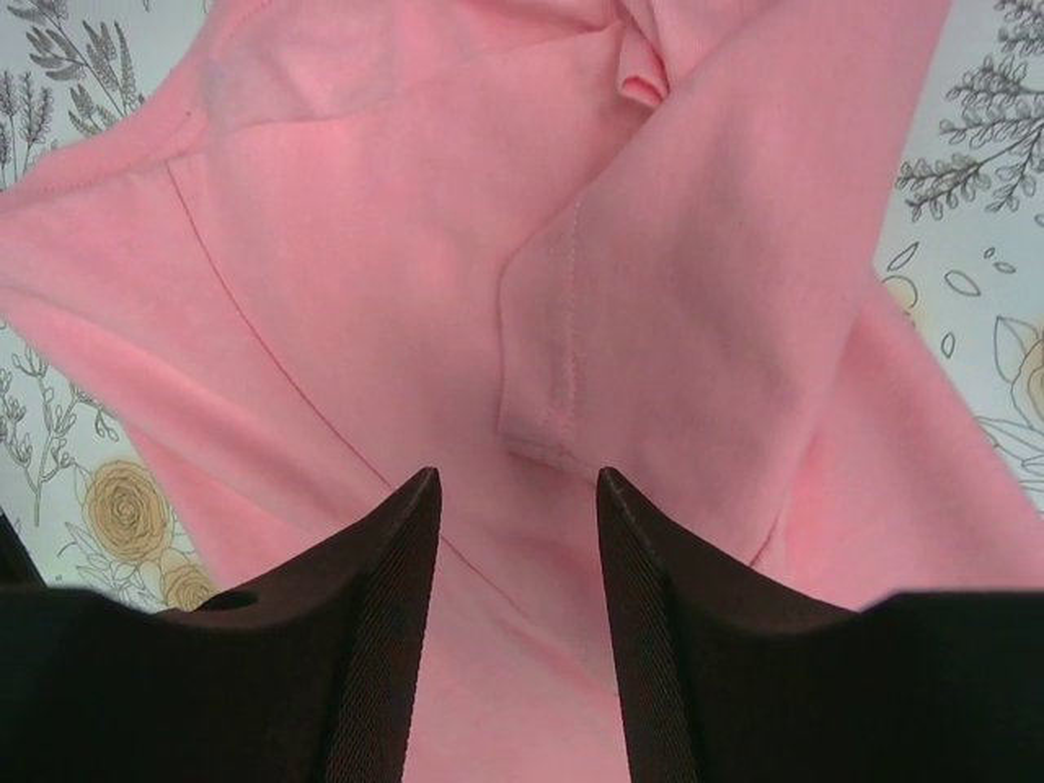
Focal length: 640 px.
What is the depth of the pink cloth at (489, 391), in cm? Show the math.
Physical size ~ 25.8 cm
Endpoints: (92, 391), (953, 391)
Size in pixels = 953 - 92 = 861 px
Depth = focal length * physical size / size in pixels = 640 * 25.8 / 861 = 19.2 cm
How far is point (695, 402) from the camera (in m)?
0.154
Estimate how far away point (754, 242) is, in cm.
13.9
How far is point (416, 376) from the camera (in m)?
0.189
